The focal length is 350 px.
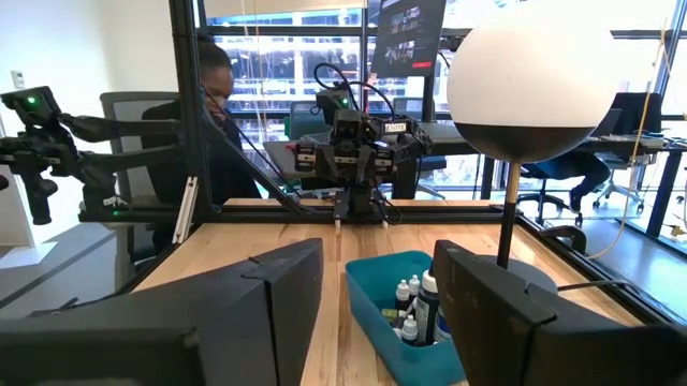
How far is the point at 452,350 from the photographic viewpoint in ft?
1.100

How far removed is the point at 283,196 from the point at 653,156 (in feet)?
10.468

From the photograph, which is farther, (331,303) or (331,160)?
(331,160)

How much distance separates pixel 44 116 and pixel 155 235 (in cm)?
31.0

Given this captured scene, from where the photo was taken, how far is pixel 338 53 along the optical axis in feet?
10.672

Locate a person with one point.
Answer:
[209,102]

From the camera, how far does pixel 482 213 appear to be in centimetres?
81.1

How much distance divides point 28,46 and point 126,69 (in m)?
0.697

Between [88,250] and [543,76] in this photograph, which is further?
[88,250]

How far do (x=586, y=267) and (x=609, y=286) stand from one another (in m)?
0.059

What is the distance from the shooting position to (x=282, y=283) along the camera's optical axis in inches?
2.94

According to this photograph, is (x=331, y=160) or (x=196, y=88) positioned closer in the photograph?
(x=331, y=160)

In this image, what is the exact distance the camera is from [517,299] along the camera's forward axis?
66 millimetres

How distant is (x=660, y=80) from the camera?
9.556 ft

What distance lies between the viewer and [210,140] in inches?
29.70

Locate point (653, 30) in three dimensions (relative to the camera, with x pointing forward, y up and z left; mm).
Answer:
(2989, 1424, -2640)

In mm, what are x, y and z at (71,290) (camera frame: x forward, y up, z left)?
(2020, -565, 1638)

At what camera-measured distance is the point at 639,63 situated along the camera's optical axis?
2.958 metres
